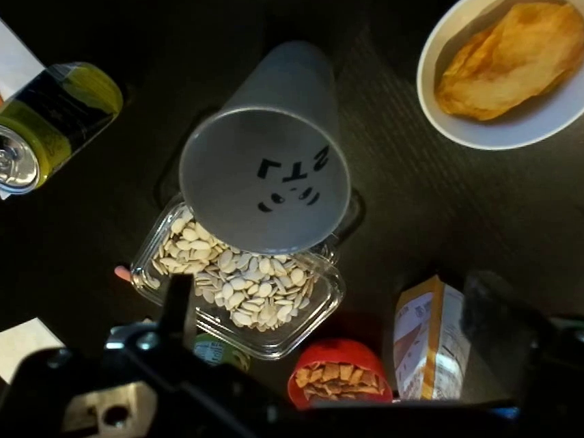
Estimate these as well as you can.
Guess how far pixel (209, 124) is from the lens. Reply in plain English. 263 mm.
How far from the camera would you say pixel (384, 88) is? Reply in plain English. About 422 mm.
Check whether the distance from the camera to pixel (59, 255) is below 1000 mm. yes
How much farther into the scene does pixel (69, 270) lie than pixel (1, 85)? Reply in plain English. by 134 mm
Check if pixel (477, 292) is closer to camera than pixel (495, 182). yes
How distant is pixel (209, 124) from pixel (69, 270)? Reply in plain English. Around 420 mm, point to point.
